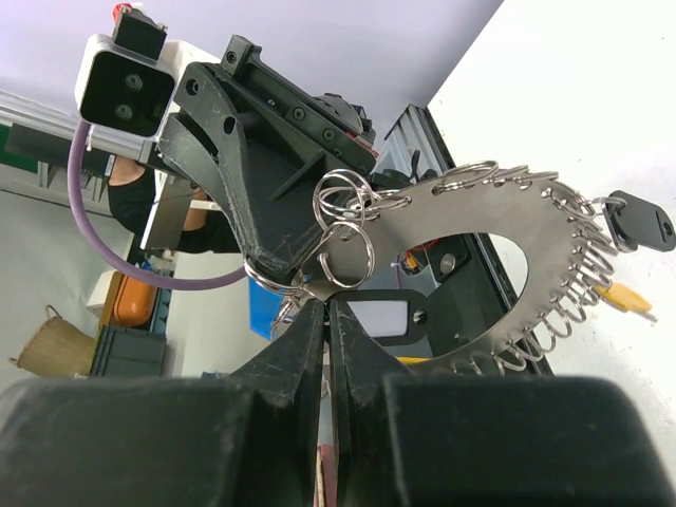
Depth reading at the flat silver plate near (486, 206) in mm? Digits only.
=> 162
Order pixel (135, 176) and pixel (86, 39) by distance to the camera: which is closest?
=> pixel (86, 39)
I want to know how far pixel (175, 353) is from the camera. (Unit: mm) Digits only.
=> 2424
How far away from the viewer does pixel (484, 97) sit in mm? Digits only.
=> 633
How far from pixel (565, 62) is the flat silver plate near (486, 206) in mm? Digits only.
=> 470
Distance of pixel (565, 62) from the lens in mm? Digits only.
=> 511
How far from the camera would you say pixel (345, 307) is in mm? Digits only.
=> 126
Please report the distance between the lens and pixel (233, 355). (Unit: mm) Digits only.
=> 2565
